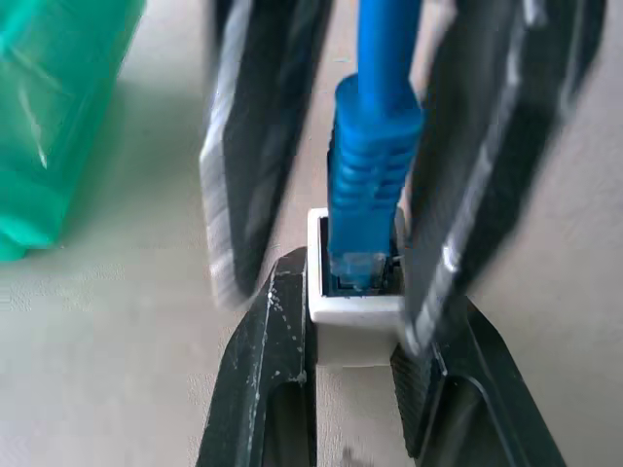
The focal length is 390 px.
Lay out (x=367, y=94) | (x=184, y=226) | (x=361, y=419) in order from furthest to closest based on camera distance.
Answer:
1. (x=184, y=226)
2. (x=361, y=419)
3. (x=367, y=94)

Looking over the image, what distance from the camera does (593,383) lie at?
8.8cm

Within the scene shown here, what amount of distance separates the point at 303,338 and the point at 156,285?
0.200ft

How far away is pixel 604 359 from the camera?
0.091 m

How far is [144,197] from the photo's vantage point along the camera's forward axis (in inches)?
4.96

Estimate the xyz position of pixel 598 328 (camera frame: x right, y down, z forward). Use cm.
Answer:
(7.3, 2.4, 9.6)

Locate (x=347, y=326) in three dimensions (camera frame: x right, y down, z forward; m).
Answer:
(0.006, 0.017, 0.071)

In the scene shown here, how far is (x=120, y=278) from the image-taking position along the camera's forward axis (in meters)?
0.109

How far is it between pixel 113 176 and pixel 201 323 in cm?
6.7

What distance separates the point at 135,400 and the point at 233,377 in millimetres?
45

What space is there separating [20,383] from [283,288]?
0.074 metres

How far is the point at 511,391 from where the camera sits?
0.057 m

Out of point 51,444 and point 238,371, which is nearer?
point 238,371

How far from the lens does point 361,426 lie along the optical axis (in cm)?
8.0

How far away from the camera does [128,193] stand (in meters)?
0.127

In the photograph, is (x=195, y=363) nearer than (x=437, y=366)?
No

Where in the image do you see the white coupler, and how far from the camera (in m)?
(352, 309), 0.068 m

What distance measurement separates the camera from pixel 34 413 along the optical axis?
0.291 feet
